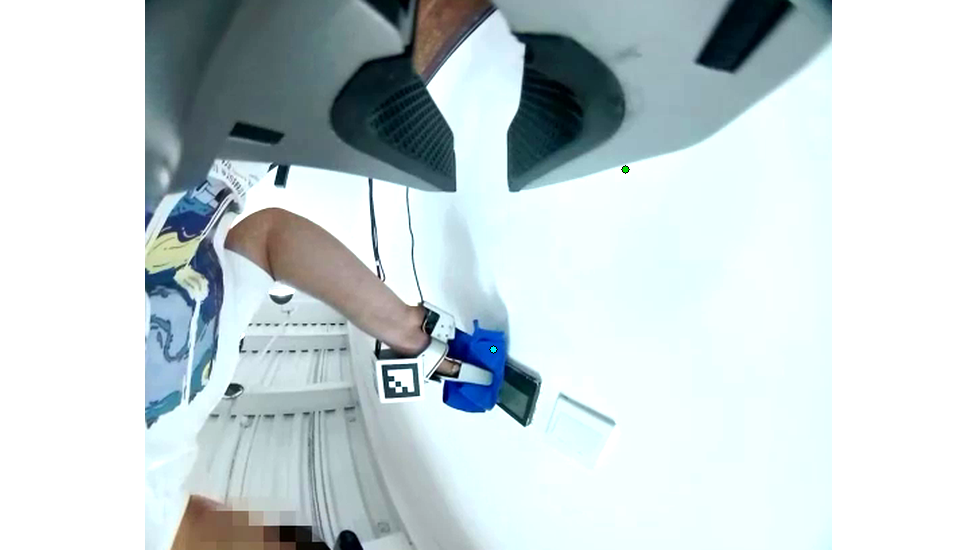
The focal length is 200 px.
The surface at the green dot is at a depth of 22.6 centimeters.
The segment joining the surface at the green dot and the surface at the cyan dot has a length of 33.4 centimeters.
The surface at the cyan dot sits 32.9 centimeters from the camera.
